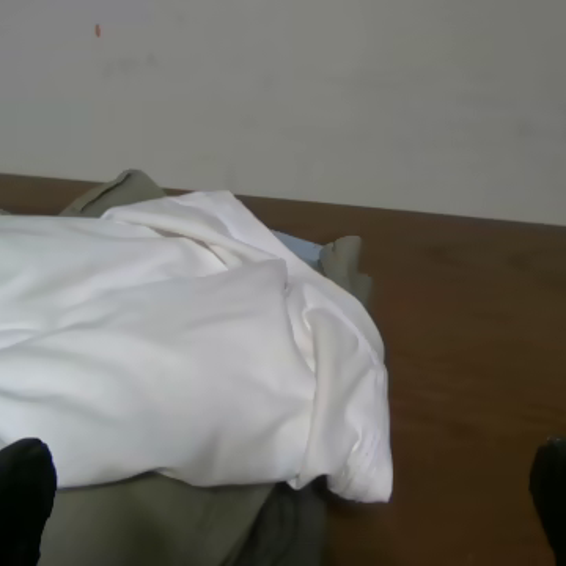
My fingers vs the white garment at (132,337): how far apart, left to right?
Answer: Should be 6.8 cm left.
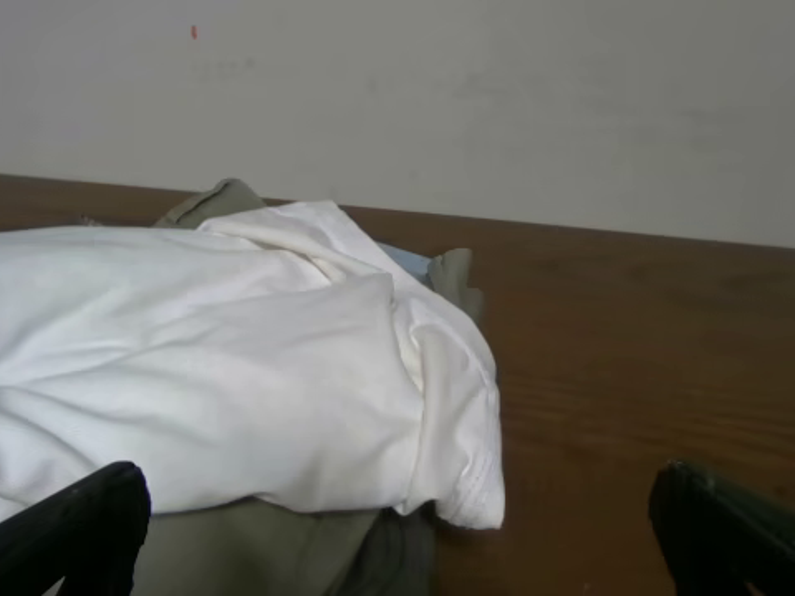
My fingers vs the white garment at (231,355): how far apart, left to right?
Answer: Should be 6.8 cm left.
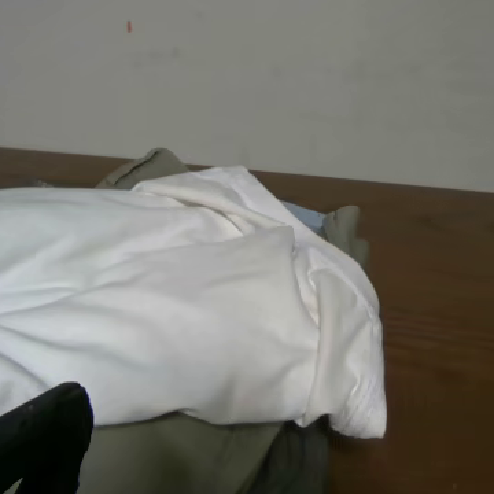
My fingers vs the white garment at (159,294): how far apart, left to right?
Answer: Should be 6.8 cm left.
